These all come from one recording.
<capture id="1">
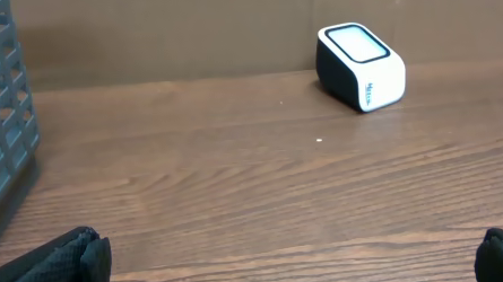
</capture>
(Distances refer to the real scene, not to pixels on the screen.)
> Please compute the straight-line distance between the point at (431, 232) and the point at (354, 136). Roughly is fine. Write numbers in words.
sixteen centimetres
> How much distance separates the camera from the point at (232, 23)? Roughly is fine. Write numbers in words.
fifty-eight centimetres
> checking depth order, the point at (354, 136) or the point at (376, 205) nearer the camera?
the point at (376, 205)
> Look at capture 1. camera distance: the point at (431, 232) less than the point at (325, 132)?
yes
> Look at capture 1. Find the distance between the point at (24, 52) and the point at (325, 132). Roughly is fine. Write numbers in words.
forty-eight centimetres
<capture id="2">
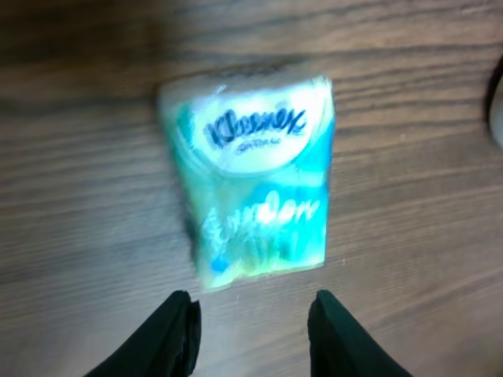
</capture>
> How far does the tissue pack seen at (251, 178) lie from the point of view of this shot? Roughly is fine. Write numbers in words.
ten centimetres
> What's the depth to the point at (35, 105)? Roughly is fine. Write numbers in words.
ten centimetres
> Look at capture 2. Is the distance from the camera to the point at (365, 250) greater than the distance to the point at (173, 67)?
yes
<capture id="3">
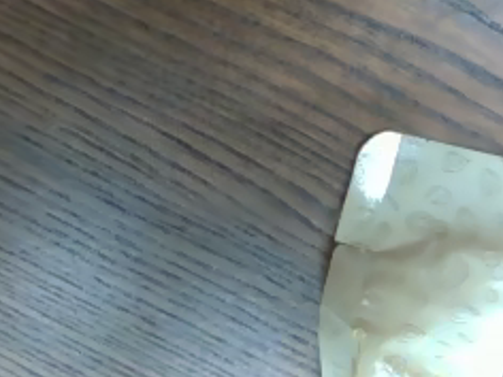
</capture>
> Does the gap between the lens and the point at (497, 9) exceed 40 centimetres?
no
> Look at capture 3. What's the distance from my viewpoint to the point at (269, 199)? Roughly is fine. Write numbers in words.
seventeen centimetres
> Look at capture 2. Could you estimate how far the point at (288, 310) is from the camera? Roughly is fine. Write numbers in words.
nineteen centimetres
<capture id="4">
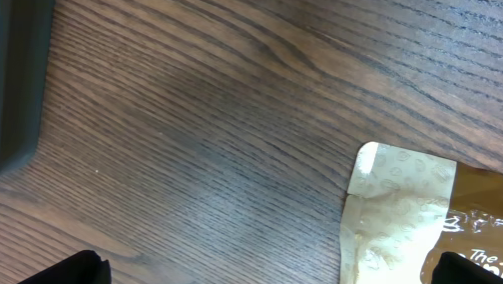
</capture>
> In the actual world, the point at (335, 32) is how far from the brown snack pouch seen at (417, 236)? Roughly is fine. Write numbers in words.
eleven centimetres
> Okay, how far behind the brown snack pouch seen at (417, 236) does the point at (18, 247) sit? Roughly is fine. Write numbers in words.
eight centimetres
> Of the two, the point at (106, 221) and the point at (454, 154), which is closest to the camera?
the point at (454, 154)
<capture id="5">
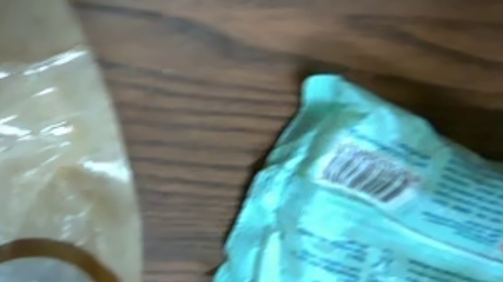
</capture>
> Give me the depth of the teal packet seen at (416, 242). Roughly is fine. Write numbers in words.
seventeen centimetres
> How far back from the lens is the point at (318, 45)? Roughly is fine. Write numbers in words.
seventeen centimetres
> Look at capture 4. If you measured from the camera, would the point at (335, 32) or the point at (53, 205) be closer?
the point at (335, 32)
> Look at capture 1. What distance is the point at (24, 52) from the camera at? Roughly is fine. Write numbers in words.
fifty-nine centimetres
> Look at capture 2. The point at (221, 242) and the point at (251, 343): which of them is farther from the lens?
the point at (251, 343)
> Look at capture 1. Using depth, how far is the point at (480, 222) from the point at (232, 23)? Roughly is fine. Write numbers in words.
forty-four centimetres
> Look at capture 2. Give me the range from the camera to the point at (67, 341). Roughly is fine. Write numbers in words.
sixteen centimetres
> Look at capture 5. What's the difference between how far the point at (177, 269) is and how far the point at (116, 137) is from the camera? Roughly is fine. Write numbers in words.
three centimetres
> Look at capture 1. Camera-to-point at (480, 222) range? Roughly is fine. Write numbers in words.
thirty-two centimetres
